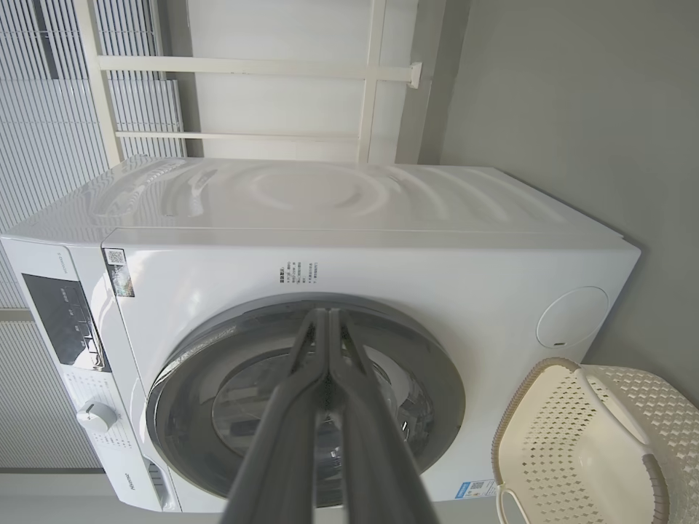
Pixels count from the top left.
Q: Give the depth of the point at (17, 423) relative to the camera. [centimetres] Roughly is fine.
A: Approximately 177cm.
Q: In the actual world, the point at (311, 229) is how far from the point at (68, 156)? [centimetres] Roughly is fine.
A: Approximately 138cm.
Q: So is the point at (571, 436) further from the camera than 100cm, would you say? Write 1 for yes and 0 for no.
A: 0
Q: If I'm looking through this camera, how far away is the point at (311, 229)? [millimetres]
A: Approximately 478mm.
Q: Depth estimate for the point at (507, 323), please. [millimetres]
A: Approximately 529mm.
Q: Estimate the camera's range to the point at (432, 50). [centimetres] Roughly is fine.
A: Approximately 113cm.
